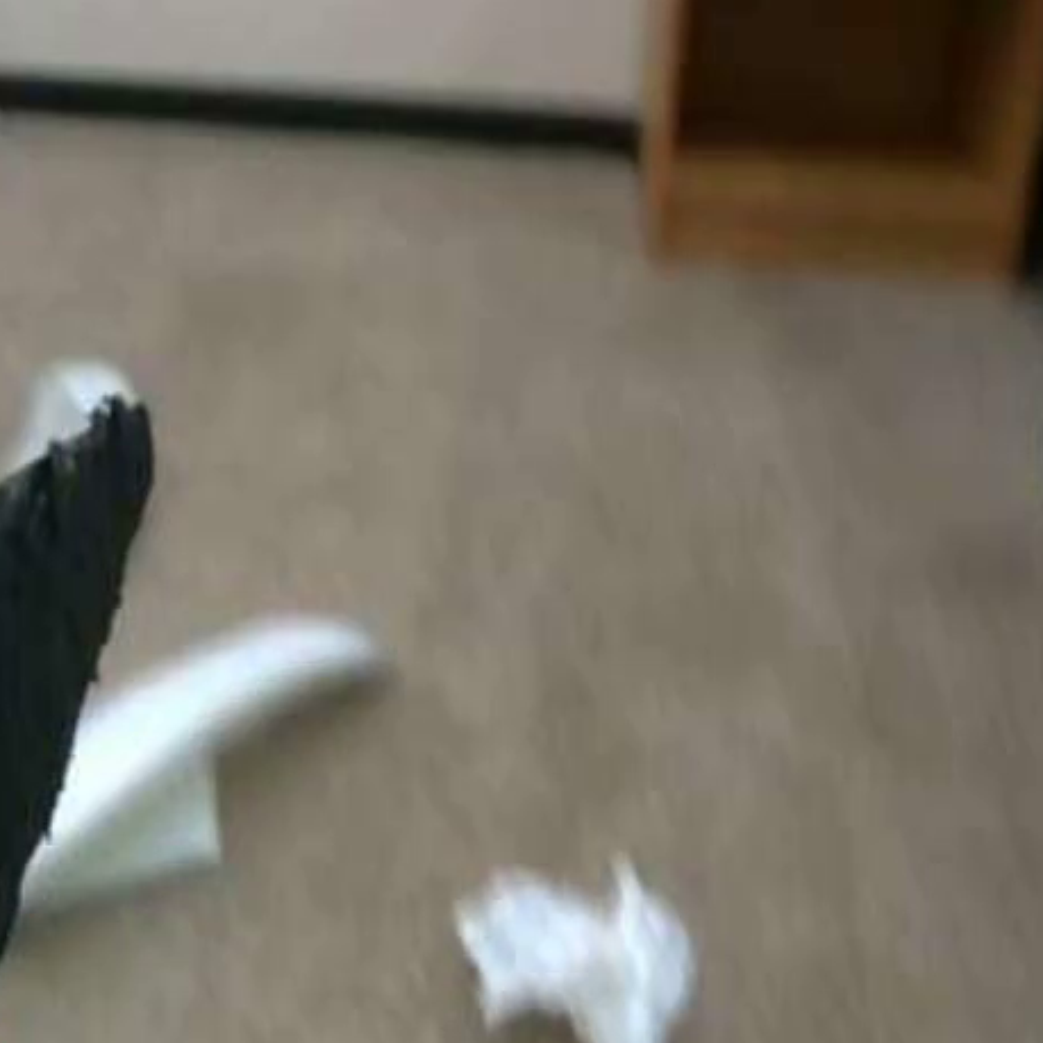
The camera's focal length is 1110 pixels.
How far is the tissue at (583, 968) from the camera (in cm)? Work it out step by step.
True size ≈ 10.8 cm
Opposite edges: (458, 934), (688, 998)
Apparent size = √((688 - 458)² + (998 - 934)²) = 239 px
Distance = focal length × true size / apparent size = 1110 × 10.8 / 239 = 50.2 cm
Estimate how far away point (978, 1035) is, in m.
0.518
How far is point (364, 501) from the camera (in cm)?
84.3
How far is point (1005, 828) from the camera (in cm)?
61.9
